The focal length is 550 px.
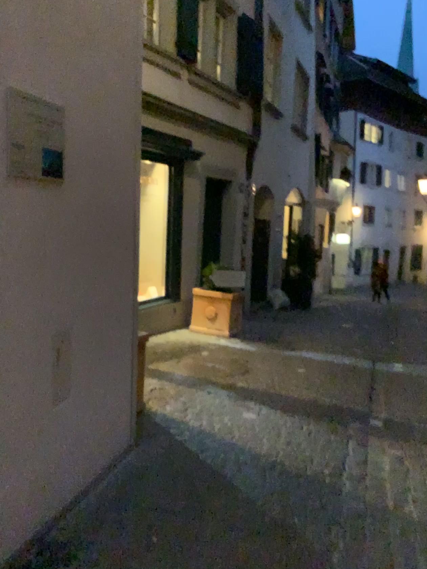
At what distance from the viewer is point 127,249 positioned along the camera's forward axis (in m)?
2.73

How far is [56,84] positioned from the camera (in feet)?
6.85

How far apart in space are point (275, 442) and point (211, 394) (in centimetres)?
91

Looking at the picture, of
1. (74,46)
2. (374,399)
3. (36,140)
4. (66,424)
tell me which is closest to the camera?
(36,140)

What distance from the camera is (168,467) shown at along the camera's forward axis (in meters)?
2.90

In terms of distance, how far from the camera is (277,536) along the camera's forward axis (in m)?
2.34

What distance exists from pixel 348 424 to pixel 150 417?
1360 millimetres

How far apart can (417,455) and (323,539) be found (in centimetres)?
123

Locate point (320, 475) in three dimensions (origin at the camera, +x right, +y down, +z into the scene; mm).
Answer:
(575, 1026, 2966)

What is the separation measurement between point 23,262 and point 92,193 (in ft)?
2.10

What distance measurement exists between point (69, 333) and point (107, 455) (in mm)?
824

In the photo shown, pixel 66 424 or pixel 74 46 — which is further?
pixel 66 424

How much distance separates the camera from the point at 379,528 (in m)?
2.47

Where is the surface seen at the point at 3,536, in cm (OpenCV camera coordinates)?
(-76, 90, 198)

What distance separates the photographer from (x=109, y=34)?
8.19ft

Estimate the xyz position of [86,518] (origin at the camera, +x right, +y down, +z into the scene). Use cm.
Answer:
(-54, 99, 234)

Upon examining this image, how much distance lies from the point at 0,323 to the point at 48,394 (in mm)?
465

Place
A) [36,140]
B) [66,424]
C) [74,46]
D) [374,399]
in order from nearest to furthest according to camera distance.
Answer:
1. [36,140]
2. [74,46]
3. [66,424]
4. [374,399]

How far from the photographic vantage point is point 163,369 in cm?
475

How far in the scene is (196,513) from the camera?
2466 millimetres

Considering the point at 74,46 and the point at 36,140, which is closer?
the point at 36,140

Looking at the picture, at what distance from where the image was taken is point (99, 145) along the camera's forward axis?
8.29 ft

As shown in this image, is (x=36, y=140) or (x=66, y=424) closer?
(x=36, y=140)
